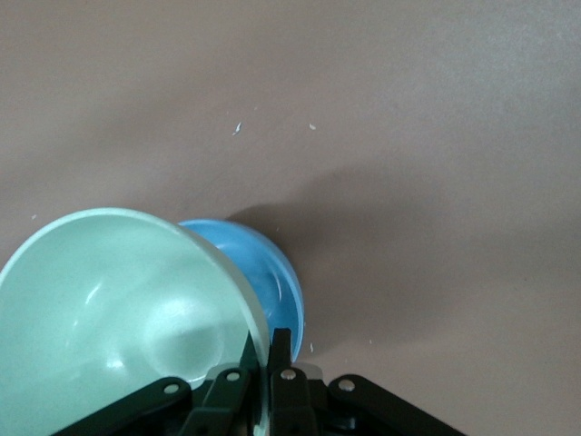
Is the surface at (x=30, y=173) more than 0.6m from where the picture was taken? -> Nope.
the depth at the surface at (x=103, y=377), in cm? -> 18.7cm.
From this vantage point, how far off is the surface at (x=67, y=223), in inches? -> 5.9in.
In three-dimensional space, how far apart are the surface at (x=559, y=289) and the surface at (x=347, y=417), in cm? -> 20.4cm.
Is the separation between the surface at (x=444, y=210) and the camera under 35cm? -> Yep.
